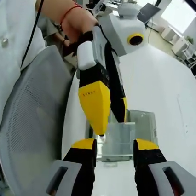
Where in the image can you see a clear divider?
[116,140]

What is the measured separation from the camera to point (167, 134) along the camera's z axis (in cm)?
32.1

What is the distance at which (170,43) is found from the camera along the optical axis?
3.103 metres

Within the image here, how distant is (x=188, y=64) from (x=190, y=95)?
3.185m

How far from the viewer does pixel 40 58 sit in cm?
20.5

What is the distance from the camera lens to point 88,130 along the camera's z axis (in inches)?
11.21

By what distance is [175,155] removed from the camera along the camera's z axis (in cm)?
27.7

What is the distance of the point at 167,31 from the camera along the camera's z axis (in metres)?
2.735

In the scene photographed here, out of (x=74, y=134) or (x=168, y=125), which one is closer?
(x=74, y=134)

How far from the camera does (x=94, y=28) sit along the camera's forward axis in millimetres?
106

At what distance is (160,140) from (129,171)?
0.177m

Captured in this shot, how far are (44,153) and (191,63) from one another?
3.888 m

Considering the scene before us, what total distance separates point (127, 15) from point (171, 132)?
0.459 meters

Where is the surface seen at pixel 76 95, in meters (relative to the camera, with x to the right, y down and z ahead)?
(-0.075, -0.008, 0.329)

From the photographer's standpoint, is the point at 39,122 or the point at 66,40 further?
the point at 66,40

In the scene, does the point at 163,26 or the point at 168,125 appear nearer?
the point at 168,125

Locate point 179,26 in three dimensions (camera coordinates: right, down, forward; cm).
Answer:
(370.3, -354.7, 243.5)

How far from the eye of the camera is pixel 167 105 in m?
0.392
